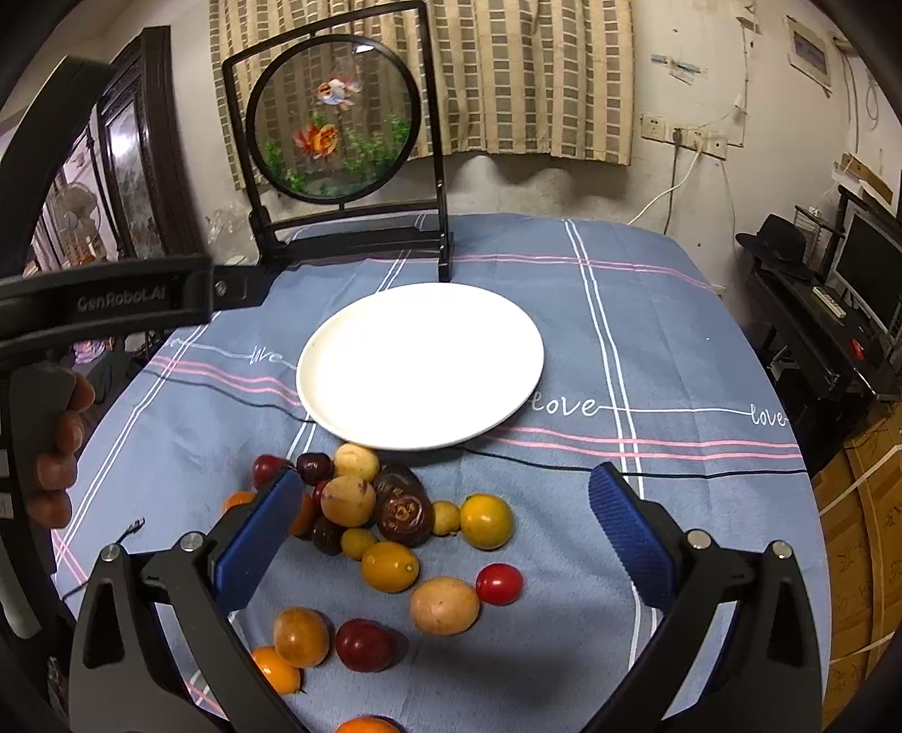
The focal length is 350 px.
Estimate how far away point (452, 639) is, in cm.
18.0
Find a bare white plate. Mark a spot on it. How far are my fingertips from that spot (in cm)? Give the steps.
Where the fingertips would meet: at (449, 463), depth: about 12.9 cm
Bare white plate: at (339, 339), depth: about 40.4 cm
Ahead = object depth - fingertip depth = 40.4 - 12.9 = 27.5 cm
Right of the fingertips: about -13.1 cm
Down from the fingertips: about -7.2 cm
Straight-line distance = sqrt(ahead^2 + right^2 + down^2) = sqrt(27.5^2 + (-13.1)^2 + (-7.2)^2) = 31.3 cm
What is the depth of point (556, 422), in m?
0.307
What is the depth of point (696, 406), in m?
0.286
